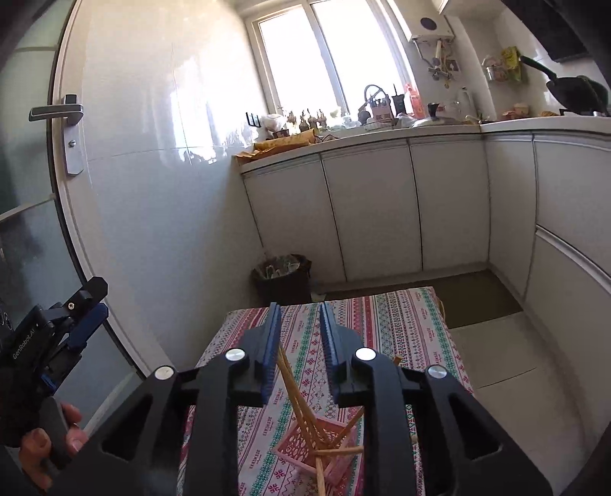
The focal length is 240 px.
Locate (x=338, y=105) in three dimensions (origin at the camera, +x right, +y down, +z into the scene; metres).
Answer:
(0.262, -1.055, 1.433)

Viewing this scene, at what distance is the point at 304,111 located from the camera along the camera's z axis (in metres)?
1.436

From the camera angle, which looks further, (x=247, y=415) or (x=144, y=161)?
(x=144, y=161)

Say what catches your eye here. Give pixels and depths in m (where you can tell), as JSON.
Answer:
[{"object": "handle", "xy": [57, 113]}, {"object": "pink slotted holder", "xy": [302, 446], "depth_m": 0.231}, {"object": "patterned tablecloth", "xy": [401, 328], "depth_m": 0.483}, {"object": "dark waste bin", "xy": [285, 277], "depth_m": 0.970}]

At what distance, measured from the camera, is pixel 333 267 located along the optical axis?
3.911 feet

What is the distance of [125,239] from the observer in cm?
48.2

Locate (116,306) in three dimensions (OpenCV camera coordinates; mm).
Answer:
(-347, 102, 331)

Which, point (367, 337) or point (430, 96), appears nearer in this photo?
point (367, 337)

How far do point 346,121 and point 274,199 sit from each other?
839 millimetres

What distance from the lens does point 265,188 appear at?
110.4 centimetres

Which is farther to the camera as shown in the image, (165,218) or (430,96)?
(430,96)

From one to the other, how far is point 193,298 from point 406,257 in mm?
961

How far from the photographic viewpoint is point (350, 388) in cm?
7.0

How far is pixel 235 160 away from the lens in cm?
105.7

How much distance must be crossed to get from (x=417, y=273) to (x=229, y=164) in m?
1.073

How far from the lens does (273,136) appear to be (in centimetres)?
150.7

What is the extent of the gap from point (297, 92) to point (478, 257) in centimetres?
162.4

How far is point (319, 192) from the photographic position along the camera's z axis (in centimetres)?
105.4
